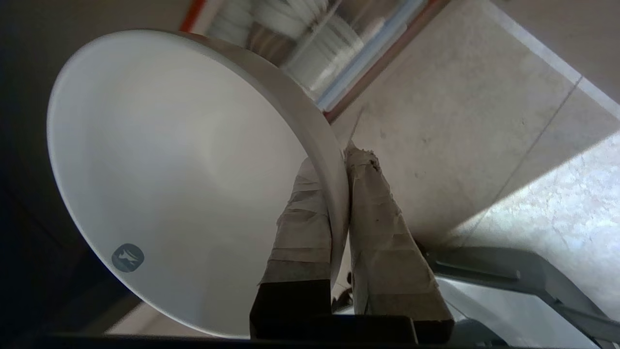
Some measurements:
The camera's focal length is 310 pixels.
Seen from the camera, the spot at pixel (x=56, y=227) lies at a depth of 16 inches.
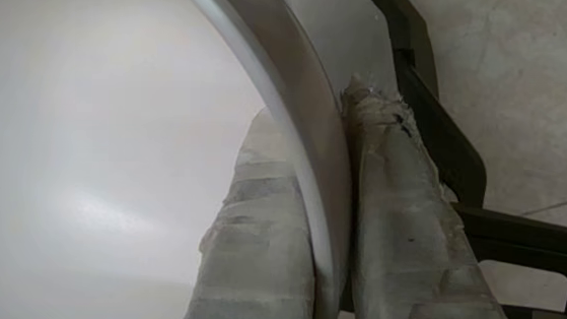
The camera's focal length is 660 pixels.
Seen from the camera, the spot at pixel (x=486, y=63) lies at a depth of 25 inches.
